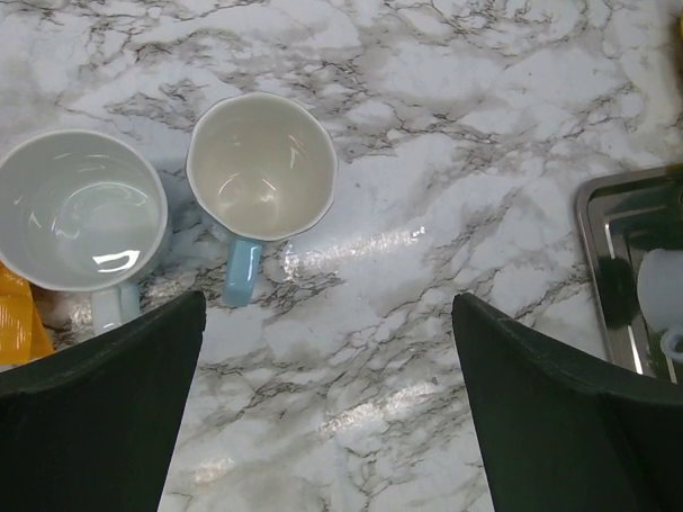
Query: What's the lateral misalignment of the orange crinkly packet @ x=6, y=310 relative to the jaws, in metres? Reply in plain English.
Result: The side offset from the fingertips to the orange crinkly packet @ x=6, y=310 works out to 0.192 metres to the left.
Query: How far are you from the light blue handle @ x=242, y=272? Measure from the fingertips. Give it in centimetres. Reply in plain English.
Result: The light blue handle @ x=242, y=272 is located 10.5 centimetres from the end effector's fingertips.
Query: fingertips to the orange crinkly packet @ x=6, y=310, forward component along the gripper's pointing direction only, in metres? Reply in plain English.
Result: Looking down the gripper's axis, the fingertips are behind the orange crinkly packet @ x=6, y=310 by 0.054 metres.
